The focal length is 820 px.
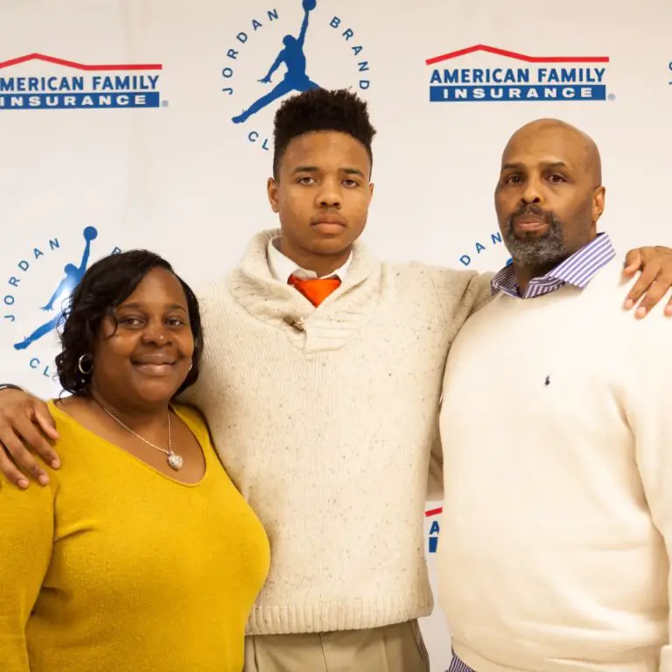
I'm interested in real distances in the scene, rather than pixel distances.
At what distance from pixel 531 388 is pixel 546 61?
1.37 m

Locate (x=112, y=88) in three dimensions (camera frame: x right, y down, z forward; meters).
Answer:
(-0.63, -0.70, 2.31)

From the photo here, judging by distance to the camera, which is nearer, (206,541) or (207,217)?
(206,541)

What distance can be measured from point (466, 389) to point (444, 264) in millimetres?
971

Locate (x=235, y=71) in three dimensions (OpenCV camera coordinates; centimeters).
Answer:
(-28, -75, 231)

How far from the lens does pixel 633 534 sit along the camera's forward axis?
48.1 inches

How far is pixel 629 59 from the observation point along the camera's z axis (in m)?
2.32

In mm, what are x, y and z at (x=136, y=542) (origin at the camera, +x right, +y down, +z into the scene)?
(-285, 293, 1166)

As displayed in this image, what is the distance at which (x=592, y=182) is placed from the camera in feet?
4.69

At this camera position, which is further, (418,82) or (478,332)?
(418,82)

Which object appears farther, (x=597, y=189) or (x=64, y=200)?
(x=64, y=200)

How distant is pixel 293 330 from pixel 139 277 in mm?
281

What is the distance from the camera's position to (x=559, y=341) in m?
1.30

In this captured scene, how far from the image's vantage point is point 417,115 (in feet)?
7.62

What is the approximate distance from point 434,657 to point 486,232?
1205 mm

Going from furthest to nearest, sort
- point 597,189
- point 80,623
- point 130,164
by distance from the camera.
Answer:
1. point 130,164
2. point 597,189
3. point 80,623

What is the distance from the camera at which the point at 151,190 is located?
2.31 m

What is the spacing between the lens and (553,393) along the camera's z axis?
127 cm

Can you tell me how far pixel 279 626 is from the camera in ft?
4.56

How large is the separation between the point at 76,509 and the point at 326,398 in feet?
1.48

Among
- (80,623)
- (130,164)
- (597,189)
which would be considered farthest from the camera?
(130,164)

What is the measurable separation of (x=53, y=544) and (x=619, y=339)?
0.88 meters

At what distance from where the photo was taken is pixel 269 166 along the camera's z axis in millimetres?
2326
